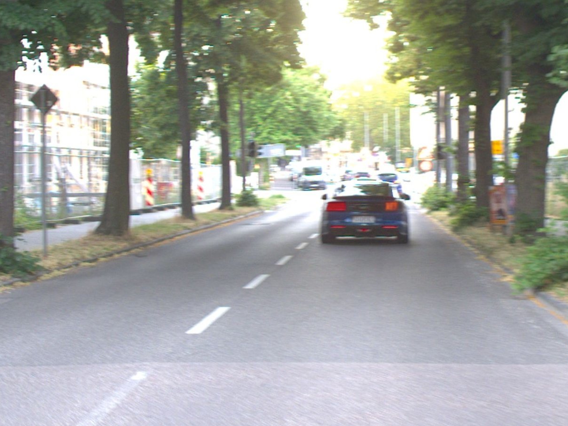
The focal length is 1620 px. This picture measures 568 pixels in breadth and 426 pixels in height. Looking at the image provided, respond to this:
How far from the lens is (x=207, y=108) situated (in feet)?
195

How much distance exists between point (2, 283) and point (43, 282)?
1.58 meters

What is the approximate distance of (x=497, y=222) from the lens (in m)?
40.5

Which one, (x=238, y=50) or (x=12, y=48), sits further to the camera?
(x=238, y=50)

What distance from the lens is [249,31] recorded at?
57.9m

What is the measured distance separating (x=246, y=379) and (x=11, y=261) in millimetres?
12637

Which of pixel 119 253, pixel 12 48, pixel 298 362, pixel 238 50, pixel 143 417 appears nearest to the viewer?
pixel 143 417

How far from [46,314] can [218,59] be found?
41.5 m

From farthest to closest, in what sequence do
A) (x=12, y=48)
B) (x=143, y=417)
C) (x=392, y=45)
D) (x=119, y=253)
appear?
(x=392, y=45), (x=119, y=253), (x=12, y=48), (x=143, y=417)

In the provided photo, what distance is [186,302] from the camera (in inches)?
739

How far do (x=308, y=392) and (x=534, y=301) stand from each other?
841 centimetres

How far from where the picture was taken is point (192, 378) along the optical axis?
11508 mm

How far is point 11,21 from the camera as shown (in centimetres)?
2294

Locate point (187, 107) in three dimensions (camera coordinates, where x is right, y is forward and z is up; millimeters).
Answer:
(-3531, 59193, 3824)

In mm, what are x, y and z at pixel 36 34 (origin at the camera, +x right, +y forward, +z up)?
(-3701, 24159, 2650)

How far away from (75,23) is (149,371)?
13.8 meters

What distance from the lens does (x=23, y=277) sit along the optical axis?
2313 centimetres

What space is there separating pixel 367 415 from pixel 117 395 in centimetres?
187

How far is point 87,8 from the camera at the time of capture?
78.0 feet

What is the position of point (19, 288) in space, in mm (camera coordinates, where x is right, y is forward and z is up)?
(-3636, 22287, -1026)

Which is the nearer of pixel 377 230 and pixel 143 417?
pixel 143 417

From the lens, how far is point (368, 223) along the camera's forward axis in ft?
110

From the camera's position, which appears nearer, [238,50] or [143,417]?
[143,417]
